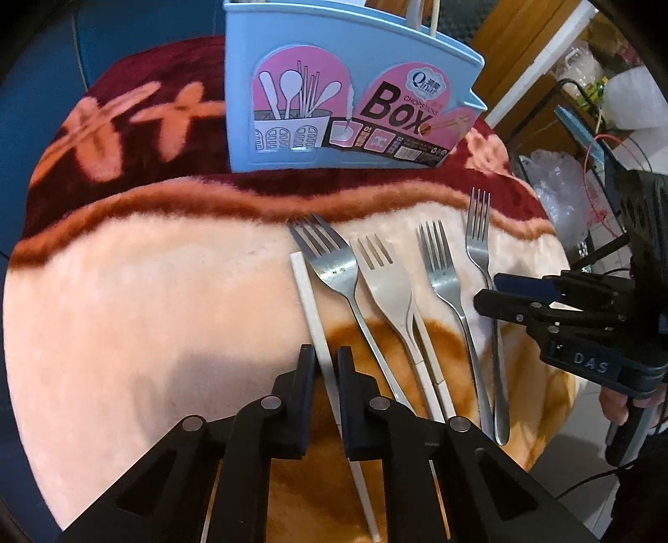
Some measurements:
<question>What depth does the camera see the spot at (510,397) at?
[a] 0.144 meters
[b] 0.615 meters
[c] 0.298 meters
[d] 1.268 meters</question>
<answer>a</answer>
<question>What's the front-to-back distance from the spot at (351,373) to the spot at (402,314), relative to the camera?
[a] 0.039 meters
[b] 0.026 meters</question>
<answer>a</answer>
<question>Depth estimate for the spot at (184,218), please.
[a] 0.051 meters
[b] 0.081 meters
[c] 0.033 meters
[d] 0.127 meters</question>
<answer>d</answer>
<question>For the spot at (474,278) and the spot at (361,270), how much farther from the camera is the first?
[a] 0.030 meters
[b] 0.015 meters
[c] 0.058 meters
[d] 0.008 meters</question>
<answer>a</answer>
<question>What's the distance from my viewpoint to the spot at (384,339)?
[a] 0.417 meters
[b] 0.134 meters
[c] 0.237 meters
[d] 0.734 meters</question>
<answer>b</answer>
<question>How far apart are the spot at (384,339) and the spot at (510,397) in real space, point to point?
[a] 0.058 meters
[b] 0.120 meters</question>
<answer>b</answer>
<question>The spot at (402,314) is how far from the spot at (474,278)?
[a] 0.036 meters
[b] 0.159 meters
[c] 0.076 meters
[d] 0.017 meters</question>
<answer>c</answer>
